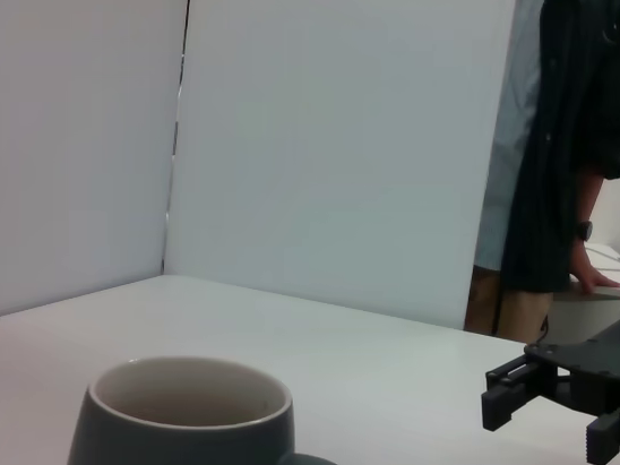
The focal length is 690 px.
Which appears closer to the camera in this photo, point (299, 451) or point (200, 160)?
point (299, 451)

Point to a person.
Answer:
(563, 139)

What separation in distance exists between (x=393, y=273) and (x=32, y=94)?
1.453 ft

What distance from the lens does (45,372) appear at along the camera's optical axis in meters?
0.517

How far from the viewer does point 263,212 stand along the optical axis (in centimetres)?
87.6

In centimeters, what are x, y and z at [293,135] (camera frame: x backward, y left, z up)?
(-85.1, 2.0, 12.1)

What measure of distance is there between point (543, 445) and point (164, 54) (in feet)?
1.967

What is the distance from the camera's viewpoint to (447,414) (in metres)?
0.530

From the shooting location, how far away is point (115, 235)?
2.625ft

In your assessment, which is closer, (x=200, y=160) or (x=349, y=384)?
(x=349, y=384)

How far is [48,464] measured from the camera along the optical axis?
0.379 m

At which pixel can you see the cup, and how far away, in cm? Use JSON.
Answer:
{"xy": [186, 438], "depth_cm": 23.4}

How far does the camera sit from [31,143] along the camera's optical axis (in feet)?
2.105

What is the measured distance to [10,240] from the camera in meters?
0.640

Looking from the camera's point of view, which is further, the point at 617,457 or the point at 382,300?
the point at 382,300

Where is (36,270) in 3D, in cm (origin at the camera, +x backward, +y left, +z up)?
(-68.2, 27.0, -3.8)

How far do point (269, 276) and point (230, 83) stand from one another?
25.1 centimetres

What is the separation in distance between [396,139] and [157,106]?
0.952 ft

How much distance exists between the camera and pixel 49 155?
669mm
